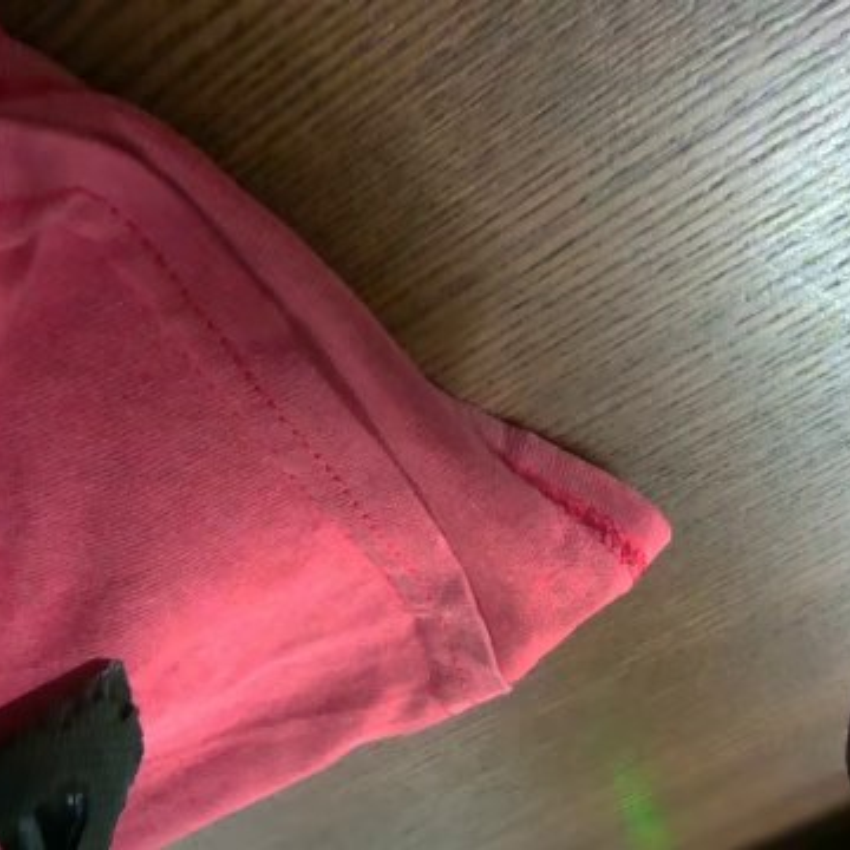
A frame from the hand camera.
the whole T-shirt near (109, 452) lateral side vs the fingertips - Left
